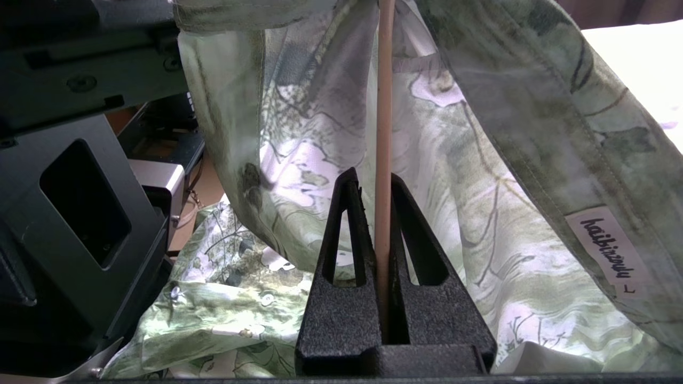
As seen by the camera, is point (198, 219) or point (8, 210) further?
point (198, 219)

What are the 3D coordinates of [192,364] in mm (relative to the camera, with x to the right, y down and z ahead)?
(-135, 153, 305)

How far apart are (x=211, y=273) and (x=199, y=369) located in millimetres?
104

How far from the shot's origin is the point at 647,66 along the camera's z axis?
52.9cm

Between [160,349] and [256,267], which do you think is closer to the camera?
[160,349]

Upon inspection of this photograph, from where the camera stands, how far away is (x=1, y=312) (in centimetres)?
34.4

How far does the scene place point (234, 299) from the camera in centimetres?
34.6

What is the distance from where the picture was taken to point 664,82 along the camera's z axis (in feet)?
1.616

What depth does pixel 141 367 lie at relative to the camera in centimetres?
30.7

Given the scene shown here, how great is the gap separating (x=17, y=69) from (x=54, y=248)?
0.232 meters

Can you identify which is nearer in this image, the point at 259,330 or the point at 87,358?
the point at 259,330

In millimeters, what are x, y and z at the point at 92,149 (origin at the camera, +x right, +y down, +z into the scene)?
(-246, -43, 333)

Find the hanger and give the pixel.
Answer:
(383, 106)

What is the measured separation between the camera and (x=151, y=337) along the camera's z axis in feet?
1.044

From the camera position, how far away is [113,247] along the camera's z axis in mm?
398

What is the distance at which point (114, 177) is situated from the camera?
37.0cm

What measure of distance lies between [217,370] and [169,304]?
0.102 m

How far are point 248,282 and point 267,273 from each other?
22mm
